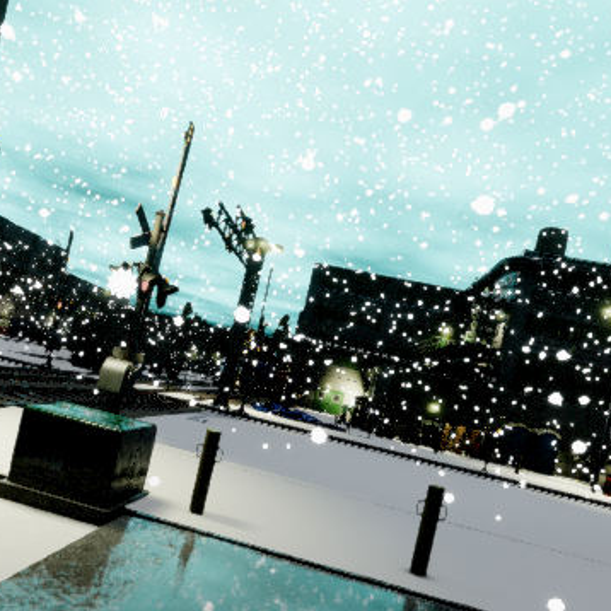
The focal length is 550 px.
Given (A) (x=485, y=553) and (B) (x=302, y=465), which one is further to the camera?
(B) (x=302, y=465)

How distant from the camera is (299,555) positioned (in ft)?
21.2

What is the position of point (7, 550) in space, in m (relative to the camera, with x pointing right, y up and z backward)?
(-2.88, -2.38, -4.77)

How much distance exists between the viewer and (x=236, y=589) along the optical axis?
16.6ft

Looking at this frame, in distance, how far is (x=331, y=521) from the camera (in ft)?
28.5

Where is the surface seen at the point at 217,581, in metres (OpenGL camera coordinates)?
(-0.89, -2.80, -5.16)

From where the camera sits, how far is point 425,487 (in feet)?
58.5

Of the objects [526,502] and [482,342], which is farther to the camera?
[482,342]

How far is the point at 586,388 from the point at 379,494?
30.6 meters

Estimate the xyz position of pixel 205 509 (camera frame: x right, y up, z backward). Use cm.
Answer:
(-145, -298, -749)

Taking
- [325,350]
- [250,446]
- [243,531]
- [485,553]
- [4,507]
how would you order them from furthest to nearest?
[325,350] > [250,446] > [485,553] > [243,531] > [4,507]

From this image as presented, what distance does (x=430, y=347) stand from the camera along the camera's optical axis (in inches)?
2220

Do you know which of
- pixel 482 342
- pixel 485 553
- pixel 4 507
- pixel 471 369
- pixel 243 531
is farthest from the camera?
pixel 482 342

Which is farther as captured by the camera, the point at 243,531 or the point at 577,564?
the point at 577,564

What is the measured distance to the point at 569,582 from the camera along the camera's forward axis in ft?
28.0

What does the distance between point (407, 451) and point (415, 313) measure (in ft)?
100

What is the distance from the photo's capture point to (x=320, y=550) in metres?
6.88

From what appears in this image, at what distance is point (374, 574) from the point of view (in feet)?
21.3

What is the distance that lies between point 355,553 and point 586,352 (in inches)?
1481

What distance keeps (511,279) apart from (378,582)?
133ft

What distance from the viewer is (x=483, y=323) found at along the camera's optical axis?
48426 mm

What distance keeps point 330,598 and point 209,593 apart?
4.56 ft

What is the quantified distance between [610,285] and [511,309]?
21.6ft
